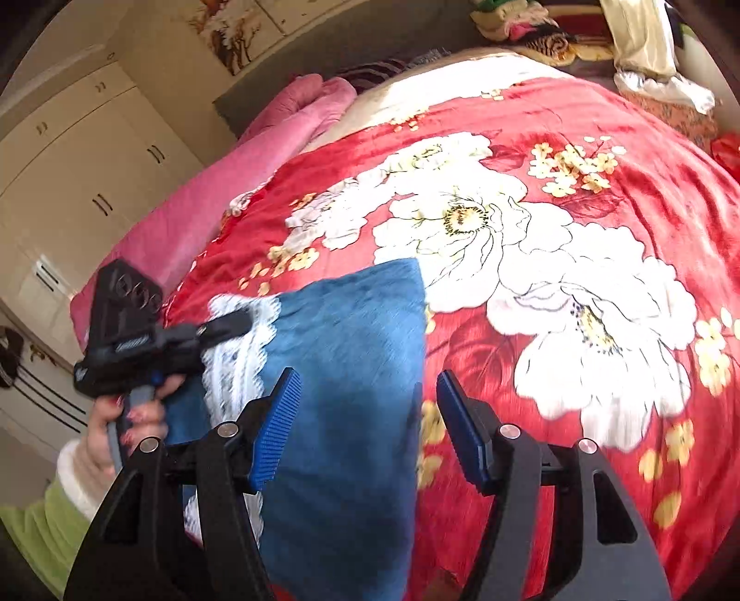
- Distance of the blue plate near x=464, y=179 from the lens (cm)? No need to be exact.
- Can't see any blue plate.
- Find the red floral bedspread. Give the pixel, then the depth in cm.
- x=577, y=138, 21 centimetres
- distance from camera to the pink blanket near x=208, y=194 (cm)? No need to be exact.
- 65 centimetres.
